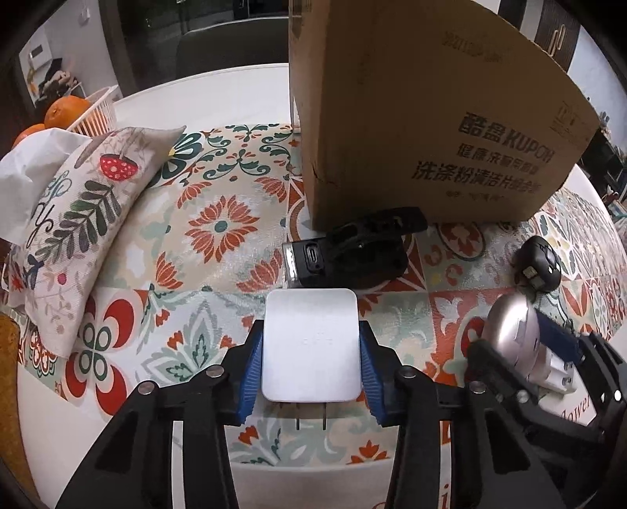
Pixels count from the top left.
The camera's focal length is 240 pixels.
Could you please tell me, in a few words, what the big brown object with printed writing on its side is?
A cardboard box.
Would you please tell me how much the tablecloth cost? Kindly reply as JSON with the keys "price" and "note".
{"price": null, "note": "The price can't be told from the photo."}
Judging by depth only, is the white plug-in charger seen at (312,345) nearer to the viewer than the patterned tablecloth seen at (220,227)?
yes
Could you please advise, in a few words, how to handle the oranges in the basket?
Hold gently, without squeezing.
